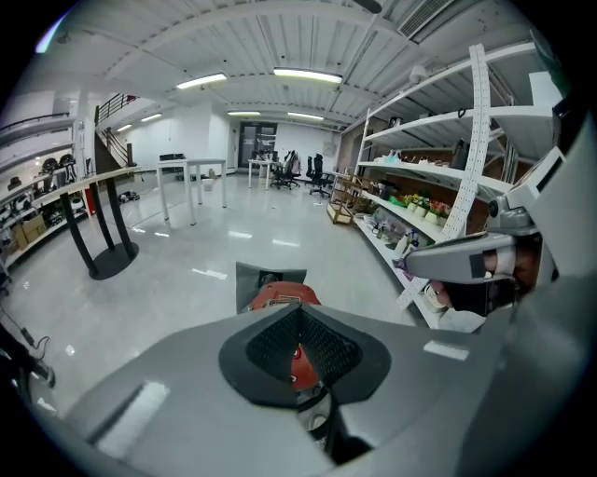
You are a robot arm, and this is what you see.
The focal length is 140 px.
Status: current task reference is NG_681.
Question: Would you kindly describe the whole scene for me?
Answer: This is a wide, fisheye view of a bright indoor room with a shiny pale floor and long ceiling lights. Shelving stands on both sides, with plants and assorted items on the right, while tables and office chairs are farther back. Grey robot parts fill much of the foreground.

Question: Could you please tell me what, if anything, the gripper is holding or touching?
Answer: It doesn't clearly appear to be holding anything.

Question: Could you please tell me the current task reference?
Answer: NG_681

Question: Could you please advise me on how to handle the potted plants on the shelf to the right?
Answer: Hold each one by its pot and keep it upright, taking care not to crush the leaves or flowers.

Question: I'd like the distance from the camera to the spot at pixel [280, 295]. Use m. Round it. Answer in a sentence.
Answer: In this image, the depth of the spot at pixel [280, 295] is roughly 0.4 meters.

